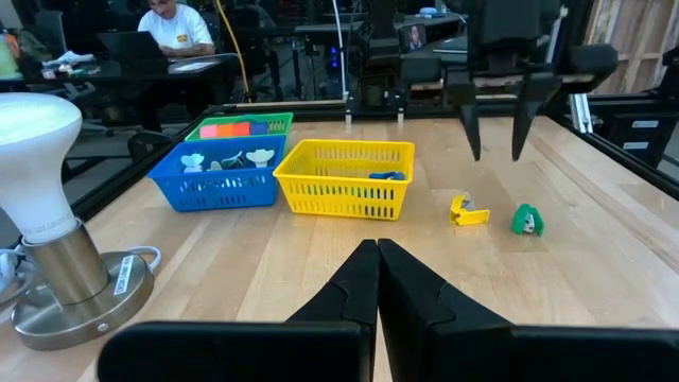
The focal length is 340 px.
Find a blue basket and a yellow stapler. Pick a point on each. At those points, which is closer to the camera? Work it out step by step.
Blue basket: pixel (244, 187), depth ~ 40.8 cm
Yellow stapler: pixel (465, 216), depth ~ 36.5 cm
Compare the depths: 36.5 < 40.8
Closer: yellow stapler
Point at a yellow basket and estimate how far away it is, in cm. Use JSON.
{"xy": [310, 185], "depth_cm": 37.4}
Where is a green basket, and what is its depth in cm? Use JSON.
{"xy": [277, 123], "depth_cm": 58.2}
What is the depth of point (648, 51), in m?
2.71
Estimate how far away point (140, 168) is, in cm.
53.8
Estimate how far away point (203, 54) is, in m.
2.25
